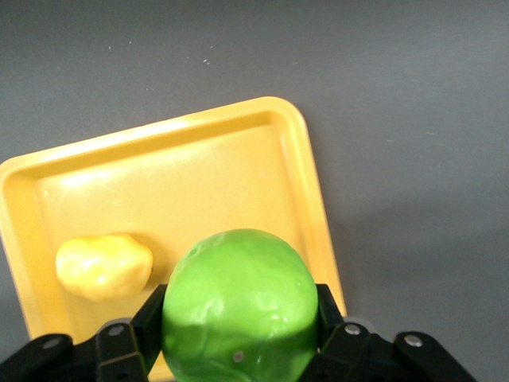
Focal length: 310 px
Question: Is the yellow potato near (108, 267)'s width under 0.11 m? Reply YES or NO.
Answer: YES.

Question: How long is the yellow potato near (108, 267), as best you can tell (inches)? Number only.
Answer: 3.4

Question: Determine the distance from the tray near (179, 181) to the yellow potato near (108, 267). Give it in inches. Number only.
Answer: 4.2

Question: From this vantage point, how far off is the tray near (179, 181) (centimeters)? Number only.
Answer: 32.7

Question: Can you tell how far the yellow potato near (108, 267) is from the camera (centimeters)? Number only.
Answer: 28.0

